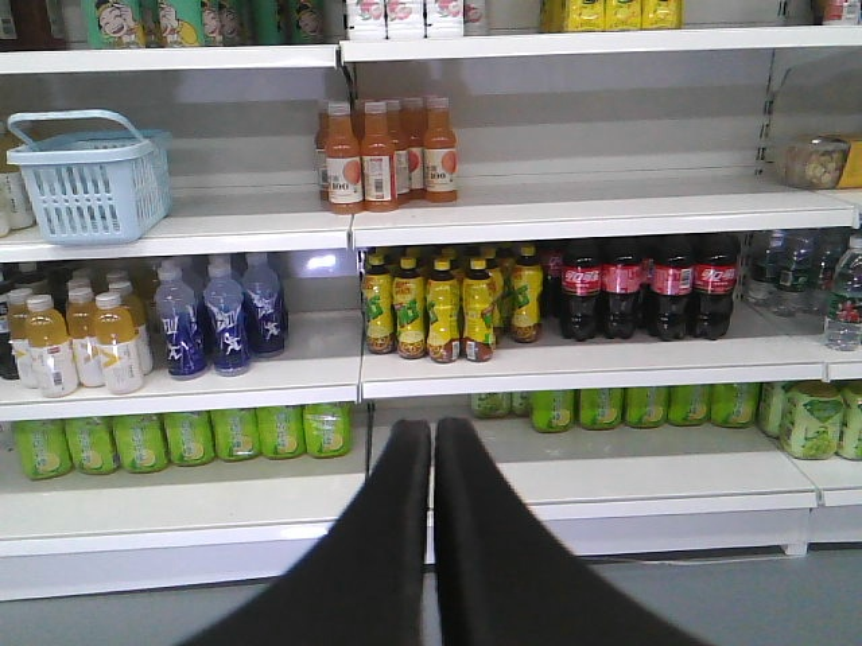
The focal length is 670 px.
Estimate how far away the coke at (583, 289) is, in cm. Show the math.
True size ≈ 7.5 cm
Endpoints: (562, 288), (600, 290)
Apparent size = √((600 - 562)² + (290 - 288)²) = 38 px
Distance = focal length · true size / apparent size = 670 · 7.5 / 38 = 132.2 cm
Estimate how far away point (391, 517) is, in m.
0.08
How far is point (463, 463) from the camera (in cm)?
9.8
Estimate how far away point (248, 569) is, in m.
1.32
